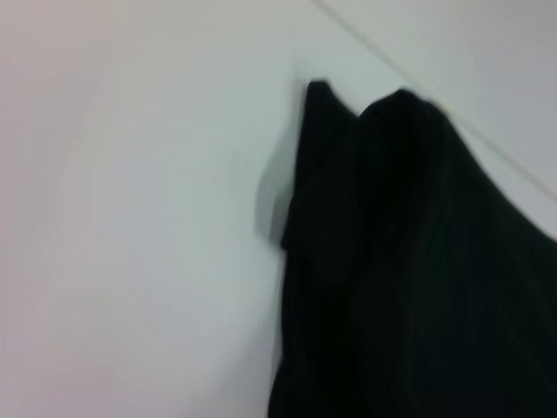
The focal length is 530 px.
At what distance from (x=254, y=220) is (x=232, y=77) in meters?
0.079

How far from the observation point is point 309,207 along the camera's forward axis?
0.845 feet

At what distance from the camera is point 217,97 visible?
0.258 m

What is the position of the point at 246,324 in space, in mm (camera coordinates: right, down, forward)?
(-11, 46, 217)

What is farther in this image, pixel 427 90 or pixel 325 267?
pixel 427 90

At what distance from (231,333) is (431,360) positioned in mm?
120

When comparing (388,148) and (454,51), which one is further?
(454,51)

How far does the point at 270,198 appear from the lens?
0.833 feet

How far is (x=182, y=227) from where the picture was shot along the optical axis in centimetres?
21.5

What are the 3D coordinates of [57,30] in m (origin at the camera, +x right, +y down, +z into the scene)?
(-0.086, -0.073, 0.214)

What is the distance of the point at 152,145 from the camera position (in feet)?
0.726

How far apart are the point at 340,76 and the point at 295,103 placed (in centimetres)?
5.6

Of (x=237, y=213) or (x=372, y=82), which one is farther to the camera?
(x=372, y=82)

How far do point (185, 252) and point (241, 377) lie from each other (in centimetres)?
5.3

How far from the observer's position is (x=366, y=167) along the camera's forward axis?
11.25 inches

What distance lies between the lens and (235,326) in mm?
213

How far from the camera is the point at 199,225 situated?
221 mm

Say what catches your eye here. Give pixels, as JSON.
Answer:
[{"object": "black shirt", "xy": [409, 279]}]
